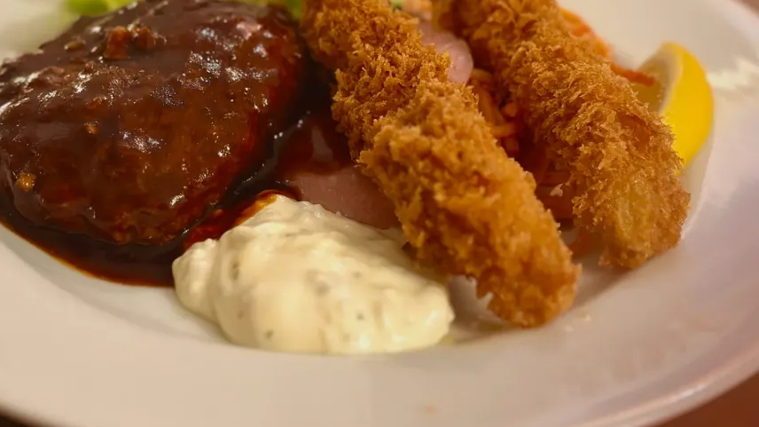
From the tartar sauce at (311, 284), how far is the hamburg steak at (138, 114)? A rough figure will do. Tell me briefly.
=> Approximately 3 inches.
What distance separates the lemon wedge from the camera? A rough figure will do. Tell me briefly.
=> 15 inches, roughly.
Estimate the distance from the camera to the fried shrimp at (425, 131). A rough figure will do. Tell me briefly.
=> I'd say 14 inches.
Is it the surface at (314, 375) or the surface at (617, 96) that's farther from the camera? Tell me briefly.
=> The surface at (617, 96), it's more distant.
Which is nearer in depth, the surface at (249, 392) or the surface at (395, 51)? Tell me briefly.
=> The surface at (249, 392) is closer to the camera.
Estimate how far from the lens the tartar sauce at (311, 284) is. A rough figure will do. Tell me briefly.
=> That's 13 inches.
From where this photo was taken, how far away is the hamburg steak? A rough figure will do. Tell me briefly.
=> I'd estimate 15 inches.
